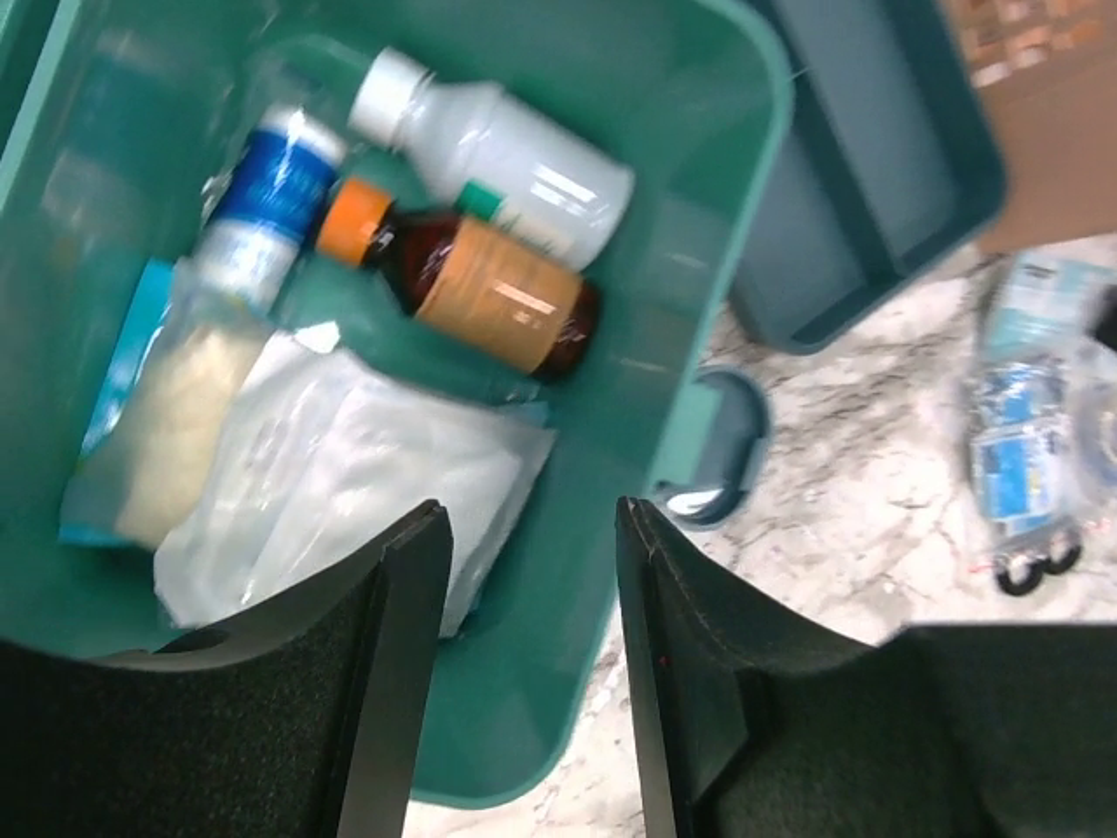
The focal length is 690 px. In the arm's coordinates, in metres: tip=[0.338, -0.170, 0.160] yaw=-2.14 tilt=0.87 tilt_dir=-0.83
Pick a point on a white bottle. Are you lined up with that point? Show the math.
White bottle: at (486, 156)
Where the gripper would land if lowered straight down: (470, 476)
Gap right in the picture ≈ 0.009 m
Gap up in the picture ≈ 0.109 m
Picture right, in the arm's axes = (cos(yaw), sin(yaw)) = (cos(-2.14), sin(-2.14)) = (-0.539, -0.842)
Picture up, in the arm's axes = (-sin(yaw), cos(yaw)) = (0.842, -0.539)
Move = gap right × picture right + gap up × picture up = 0.009 × (-0.539, -0.842) + 0.109 × (0.842, -0.539) = (0.087, -0.066) m
Goal = tip + move = (0.338, -0.170) + (0.087, -0.066) = (0.425, -0.236) m
Distance to move = √(0.087² + (-0.066)²) = 0.109 m
Lined up (within 0.02 m)? 0.109 ≥ 0.02, so no
